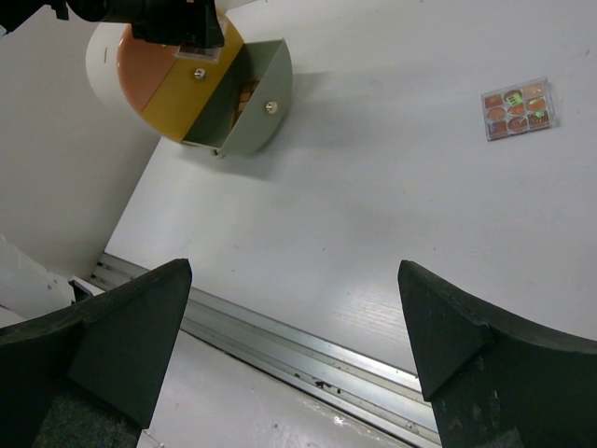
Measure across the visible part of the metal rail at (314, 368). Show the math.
Real size ~ 6.5 cm
Opposite edges: (304, 391), (328, 341)
Size in pixels = sqrt((328 - 304)**2 + (391 - 341)**2) = 55 px
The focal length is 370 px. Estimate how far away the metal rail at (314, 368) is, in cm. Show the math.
Depth = focal length * real size / size in pixels = 370 * 6.5 / 55 = 43.7 cm
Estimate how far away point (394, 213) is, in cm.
46.2
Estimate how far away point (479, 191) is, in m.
0.414
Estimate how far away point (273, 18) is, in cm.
82.4
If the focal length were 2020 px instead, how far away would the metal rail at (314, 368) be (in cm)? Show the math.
Depth = focal length * real size / size in pixels = 2020 * 6.5 / 55 = 238.7 cm
